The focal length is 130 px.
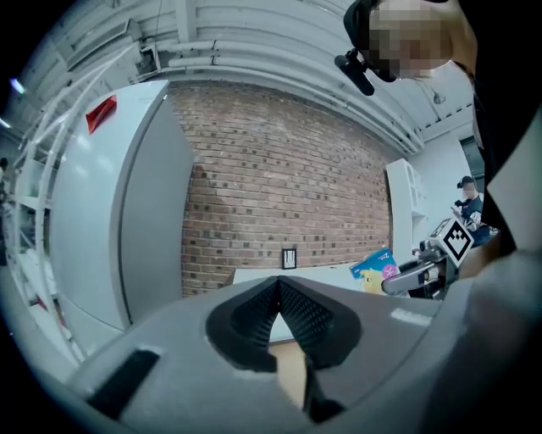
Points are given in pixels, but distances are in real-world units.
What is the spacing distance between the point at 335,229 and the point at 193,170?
1.234 meters

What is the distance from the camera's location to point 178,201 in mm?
618

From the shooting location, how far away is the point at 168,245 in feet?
1.758

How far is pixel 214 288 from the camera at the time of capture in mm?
761

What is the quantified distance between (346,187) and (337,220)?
0.359m

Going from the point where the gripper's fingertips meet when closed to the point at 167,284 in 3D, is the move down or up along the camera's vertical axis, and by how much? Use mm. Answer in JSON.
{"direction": "down", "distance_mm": 305}

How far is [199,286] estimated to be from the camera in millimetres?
737

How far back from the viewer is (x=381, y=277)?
185mm

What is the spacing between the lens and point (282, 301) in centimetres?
9.4

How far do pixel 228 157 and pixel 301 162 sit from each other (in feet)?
1.982

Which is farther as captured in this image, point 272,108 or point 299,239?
point 272,108

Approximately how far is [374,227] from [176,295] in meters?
1.839

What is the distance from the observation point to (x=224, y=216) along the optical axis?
83.9cm

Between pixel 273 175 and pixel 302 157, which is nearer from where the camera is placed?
pixel 273 175

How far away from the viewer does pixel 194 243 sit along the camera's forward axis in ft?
2.510

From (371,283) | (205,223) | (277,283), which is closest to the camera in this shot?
(277,283)

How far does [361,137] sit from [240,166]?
1601 millimetres

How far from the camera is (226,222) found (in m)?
0.837

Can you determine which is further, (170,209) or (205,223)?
(205,223)

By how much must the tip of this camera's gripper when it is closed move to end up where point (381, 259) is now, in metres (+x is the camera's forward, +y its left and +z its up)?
(0.085, -0.197, -0.034)

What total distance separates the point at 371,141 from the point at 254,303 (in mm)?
2210

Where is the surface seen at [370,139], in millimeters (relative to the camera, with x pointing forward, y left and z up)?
(1409, -1363, 1062)

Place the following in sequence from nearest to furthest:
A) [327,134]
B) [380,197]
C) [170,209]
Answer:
[170,209]
[327,134]
[380,197]

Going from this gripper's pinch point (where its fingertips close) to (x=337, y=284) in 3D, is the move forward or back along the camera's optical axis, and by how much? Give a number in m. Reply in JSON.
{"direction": "forward", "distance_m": 0.515}

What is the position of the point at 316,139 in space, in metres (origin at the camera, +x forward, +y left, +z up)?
(1.119, -0.410, 0.734)

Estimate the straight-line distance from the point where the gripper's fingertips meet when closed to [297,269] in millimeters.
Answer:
883

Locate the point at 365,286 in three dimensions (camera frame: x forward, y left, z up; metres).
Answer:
(0.197, -0.176, -0.141)
